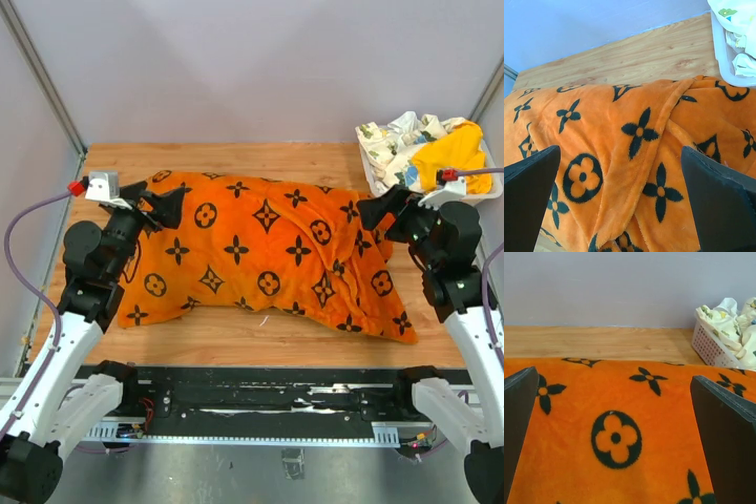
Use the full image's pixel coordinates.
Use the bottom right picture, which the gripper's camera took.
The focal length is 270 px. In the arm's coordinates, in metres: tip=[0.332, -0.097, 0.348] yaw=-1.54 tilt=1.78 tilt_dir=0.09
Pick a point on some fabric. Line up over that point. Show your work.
Fabric: pixel (618, 430)
Spot straight below the gripper: (566, 496)
Gap right in the picture: about 0.042 m
Gap up in the picture: about 0.066 m
Picture right, in the arm's axes = (cos(yaw), sin(yaw)) = (cos(-1.54), sin(-1.54)) = (0.031, -1.000)
Picture up, in the arm's axes = (-sin(yaw), cos(yaw)) = (1.000, 0.031)
Move = gap right * picture right + gap up * picture up = 0.042 * (0.031, -1.000) + 0.066 * (1.000, 0.031) = (0.067, -0.040) m
New position = tip + move = (0.332, -0.097) + (0.067, -0.040) = (0.399, -0.137) m
Distance to move = sqrt(0.067^2 + (-0.040)^2) = 0.078 m
Lined up to begin with (within 0.02 m)? 0.078 >= 0.02, so no
